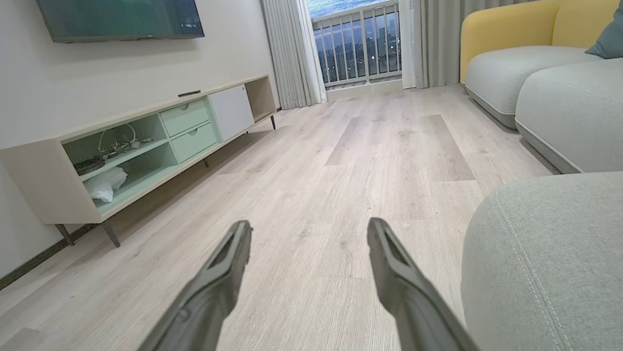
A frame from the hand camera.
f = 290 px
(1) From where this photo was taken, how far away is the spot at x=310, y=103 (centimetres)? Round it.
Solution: 392 cm.
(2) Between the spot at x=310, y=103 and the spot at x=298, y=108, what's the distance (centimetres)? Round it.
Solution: 23 cm.
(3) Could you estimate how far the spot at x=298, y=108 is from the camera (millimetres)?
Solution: 3788 mm.
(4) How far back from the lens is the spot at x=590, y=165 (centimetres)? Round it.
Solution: 87 cm.
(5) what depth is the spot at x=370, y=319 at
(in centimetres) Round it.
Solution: 70 cm.
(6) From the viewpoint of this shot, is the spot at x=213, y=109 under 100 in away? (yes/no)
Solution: Yes.
